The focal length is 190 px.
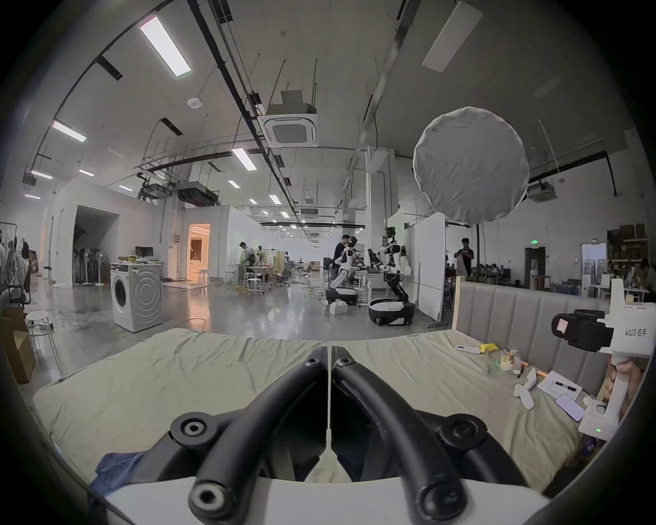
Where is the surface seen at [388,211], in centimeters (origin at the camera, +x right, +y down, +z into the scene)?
(203.6, -177.5, 626.6)

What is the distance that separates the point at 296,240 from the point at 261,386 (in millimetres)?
7358

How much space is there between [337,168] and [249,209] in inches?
162.07

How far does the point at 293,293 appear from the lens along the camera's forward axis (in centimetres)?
557.6

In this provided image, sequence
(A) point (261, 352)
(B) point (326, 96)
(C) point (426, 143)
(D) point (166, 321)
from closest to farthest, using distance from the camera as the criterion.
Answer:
1. (A) point (261, 352)
2. (C) point (426, 143)
3. (D) point (166, 321)
4. (B) point (326, 96)

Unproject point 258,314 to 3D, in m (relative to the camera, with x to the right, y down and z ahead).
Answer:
(-1.258, 0.921, 3.269)

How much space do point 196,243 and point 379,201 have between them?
7095mm

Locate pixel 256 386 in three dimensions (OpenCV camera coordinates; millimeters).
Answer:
(-264, 450, 588)

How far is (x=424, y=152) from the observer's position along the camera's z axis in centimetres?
104.9

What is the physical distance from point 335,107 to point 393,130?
1961 mm

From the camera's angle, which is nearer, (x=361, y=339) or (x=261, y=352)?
(x=261, y=352)

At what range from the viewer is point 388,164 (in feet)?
20.433

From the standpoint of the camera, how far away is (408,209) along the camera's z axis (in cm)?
683.7

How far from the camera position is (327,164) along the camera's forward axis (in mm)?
7350

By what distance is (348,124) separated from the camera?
4995 millimetres

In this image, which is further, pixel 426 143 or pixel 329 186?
pixel 329 186

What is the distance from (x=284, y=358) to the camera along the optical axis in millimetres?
845

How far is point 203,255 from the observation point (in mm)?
6593

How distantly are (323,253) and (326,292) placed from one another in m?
3.776

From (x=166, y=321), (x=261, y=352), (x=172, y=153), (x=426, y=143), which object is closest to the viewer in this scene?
(x=261, y=352)

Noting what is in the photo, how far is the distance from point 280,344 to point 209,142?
7.431 m

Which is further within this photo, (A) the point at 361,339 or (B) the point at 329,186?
(B) the point at 329,186

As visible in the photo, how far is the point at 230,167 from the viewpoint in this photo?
6696 millimetres
